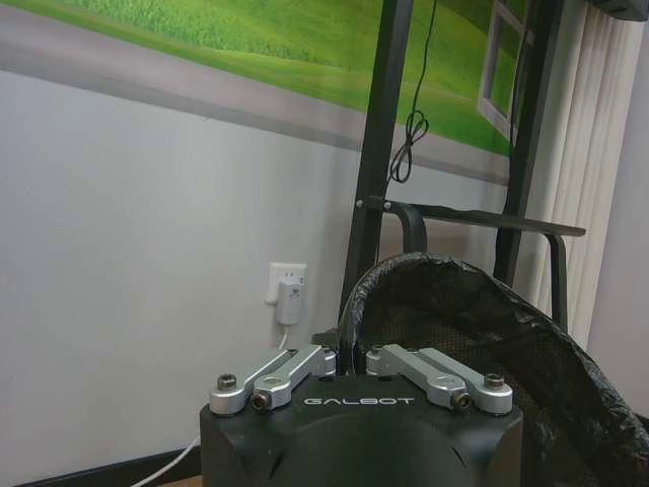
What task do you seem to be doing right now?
I can't tell for certain, but my gripper is right by a bin lined with a black bag, so I may be dropping something in it or about to handle it.
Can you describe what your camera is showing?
My black and silver gripper is in front of a bin lined with a black plastic bag, with a black metal stand, a pale wall with an outlet, a green landscape picture and light-coloured vertical blinds or curtains behind it.
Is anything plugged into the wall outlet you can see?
Yes, a white adapter with a cable is plugged into it.
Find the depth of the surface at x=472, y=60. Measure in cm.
Somewhere near 103.3 cm.
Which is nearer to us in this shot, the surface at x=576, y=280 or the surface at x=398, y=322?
The surface at x=398, y=322 is nearer.
